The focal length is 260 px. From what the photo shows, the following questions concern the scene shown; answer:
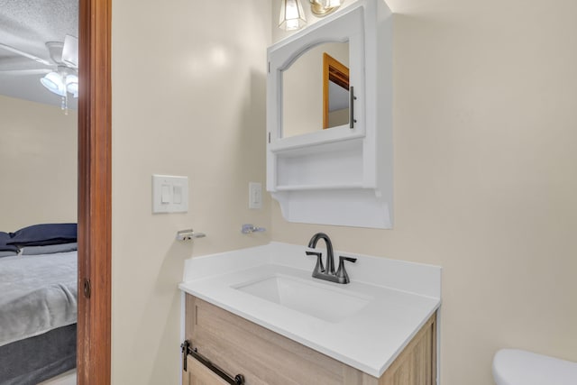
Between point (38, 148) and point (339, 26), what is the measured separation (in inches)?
157

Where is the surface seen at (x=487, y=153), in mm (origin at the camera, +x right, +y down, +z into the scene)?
(610, -119, 802)

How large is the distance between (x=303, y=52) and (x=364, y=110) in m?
0.41

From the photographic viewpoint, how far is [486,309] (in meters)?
0.80

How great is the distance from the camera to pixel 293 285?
1119 millimetres

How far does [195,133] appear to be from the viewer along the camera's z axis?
1.06 metres

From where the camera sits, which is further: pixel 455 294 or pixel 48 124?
pixel 48 124

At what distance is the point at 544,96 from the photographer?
72 cm

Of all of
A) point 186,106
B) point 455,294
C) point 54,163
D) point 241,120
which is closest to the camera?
point 455,294

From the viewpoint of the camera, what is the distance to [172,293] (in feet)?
3.26

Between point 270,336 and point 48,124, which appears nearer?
point 270,336

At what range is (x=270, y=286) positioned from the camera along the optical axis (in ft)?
3.76

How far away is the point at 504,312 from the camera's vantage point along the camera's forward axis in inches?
30.2

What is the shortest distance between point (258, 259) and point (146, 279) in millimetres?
516

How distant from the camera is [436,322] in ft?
2.92

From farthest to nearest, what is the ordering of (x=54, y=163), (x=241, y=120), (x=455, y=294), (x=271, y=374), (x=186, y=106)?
(x=54, y=163), (x=241, y=120), (x=186, y=106), (x=455, y=294), (x=271, y=374)

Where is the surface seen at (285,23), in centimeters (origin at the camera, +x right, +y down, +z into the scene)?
(-2, -80, 125)

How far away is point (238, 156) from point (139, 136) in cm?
43

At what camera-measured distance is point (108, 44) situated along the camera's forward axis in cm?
84

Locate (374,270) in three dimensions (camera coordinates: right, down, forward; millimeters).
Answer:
(339, 308, 1028)

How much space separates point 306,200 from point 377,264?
1.36 ft

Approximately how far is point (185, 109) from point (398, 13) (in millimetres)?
890

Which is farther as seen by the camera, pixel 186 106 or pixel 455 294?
pixel 186 106
